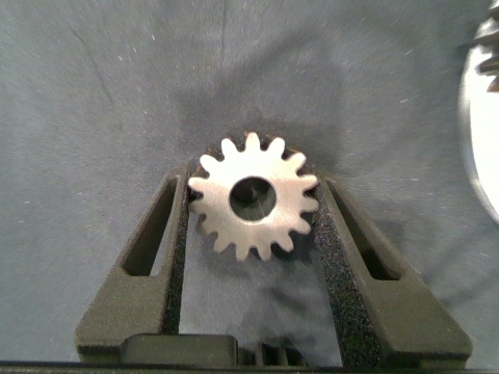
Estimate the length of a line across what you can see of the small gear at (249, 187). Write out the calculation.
Real span: about 4.4 cm
Opposite edges: (222, 140), (286, 251)
Span in the image = sqrt((286 - 222)^2 + (251 - 140)^2) = 128 px
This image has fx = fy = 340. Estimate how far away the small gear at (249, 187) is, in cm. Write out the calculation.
Depth = focal length * real span / span in the image = 340 * 4.4 / 128 = 11.7 cm
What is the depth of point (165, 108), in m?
0.130
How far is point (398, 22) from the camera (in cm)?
11.8
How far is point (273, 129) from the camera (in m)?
0.129
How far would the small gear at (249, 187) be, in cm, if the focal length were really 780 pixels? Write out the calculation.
Depth = focal length * real span / span in the image = 780 * 4.4 / 128 = 26.8 cm
